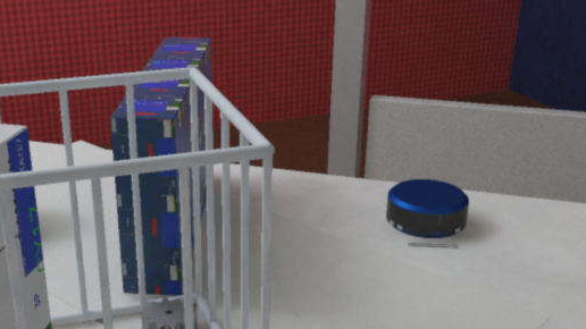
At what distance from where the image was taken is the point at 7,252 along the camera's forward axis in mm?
441

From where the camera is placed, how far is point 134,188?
0.652 meters

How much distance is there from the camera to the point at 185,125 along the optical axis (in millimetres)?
730

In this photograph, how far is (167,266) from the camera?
716 mm

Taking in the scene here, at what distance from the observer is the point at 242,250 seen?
0.551m

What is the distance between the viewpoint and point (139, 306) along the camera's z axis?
69.3 cm

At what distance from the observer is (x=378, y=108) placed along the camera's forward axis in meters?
2.646
